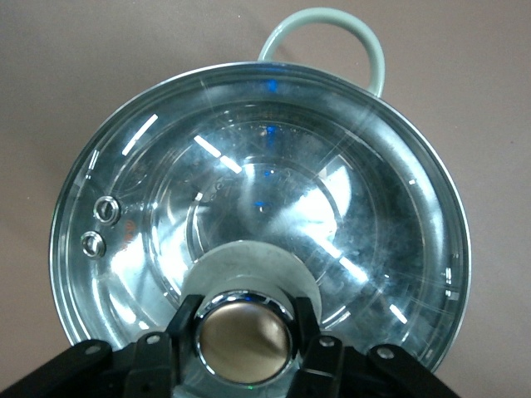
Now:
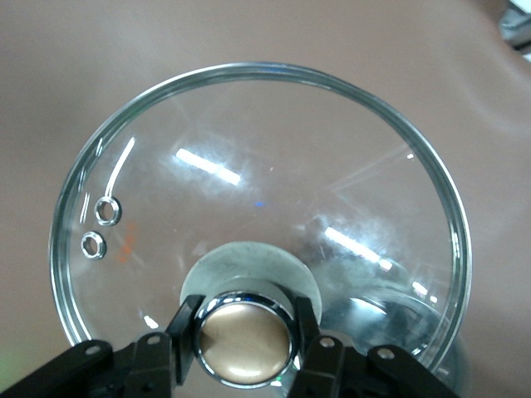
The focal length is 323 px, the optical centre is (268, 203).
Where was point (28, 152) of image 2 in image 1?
out of view
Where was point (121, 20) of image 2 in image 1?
out of view
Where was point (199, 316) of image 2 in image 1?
moved
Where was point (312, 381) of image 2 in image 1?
on the gripper
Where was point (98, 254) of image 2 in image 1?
moved
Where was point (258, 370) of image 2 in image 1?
moved
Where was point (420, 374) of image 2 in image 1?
on the gripper
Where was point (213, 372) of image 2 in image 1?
moved
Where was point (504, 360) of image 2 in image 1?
[513, 343]
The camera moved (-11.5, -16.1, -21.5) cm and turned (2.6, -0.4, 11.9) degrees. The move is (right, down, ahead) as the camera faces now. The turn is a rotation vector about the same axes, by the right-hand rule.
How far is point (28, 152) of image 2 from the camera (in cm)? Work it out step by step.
Same point in image 1: out of view, so can't triangulate
Depth by eye ≈ 48.3 cm
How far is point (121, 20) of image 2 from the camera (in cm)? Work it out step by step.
Same point in image 1: out of view, so can't triangulate
Depth by eye ≈ 45.6 cm
